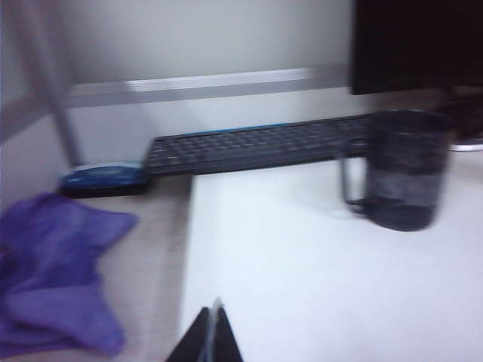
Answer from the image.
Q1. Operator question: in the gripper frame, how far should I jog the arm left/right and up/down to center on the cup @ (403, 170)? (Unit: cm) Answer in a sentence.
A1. In gripper coordinates, pointing the fingers straight at the cup @ (403, 170) calls for a shift of 14.5 cm right and 5.9 cm down.

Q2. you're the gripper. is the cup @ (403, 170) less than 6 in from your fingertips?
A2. No

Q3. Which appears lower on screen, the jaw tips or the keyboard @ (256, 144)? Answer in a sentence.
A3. In the image, the jaw tips appear lower than the keyboard @ (256, 144).

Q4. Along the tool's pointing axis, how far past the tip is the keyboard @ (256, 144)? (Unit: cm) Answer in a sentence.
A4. The gripper's remaining advance to be level with the keyboard @ (256, 144) is 39.9 cm.

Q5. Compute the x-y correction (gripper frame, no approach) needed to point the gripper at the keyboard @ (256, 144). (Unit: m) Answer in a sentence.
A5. The in-plane displacement from the gripper axis to the keyboard @ (256, 144) amounts to 0.018 m right and 0.115 m down.

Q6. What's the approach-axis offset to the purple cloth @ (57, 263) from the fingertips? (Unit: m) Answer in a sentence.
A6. Ignoring sideways offset, the purple cloth @ (57, 263) is ahead of the fingertips along the approach axis by 0.195 m.

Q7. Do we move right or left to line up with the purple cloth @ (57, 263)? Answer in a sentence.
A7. Measured against the claw, the purple cloth @ (57, 263) lies left.

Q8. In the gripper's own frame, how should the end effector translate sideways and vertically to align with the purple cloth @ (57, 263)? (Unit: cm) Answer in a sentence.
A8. The in-plane displacement from the gripper axis to the purple cloth @ (57, 263) amounts to 18.3 cm left and 15.9 cm down.

